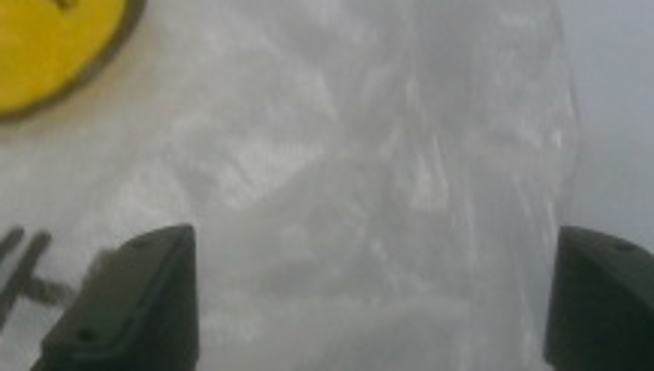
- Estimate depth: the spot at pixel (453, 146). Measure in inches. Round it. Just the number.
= 7
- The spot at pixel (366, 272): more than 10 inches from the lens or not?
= no
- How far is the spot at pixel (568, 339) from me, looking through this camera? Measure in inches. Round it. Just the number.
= 4
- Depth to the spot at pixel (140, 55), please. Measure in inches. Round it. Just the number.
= 8
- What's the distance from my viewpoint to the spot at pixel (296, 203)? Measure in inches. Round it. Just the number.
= 7
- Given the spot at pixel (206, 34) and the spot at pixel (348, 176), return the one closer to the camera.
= spot at pixel (348, 176)
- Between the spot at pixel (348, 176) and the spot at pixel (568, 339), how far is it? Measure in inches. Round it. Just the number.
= 3
